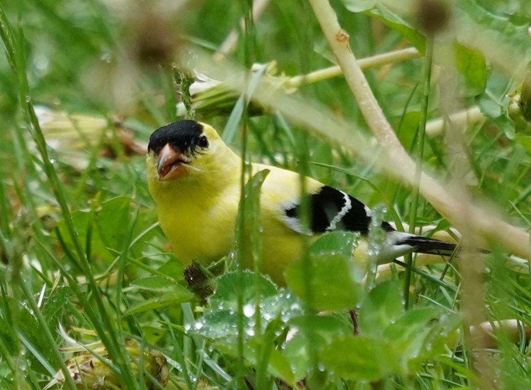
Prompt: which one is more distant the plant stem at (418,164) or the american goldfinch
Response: american goldfinch

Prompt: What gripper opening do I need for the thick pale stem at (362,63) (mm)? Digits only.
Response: 3

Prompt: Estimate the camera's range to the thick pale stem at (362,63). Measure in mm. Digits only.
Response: 412

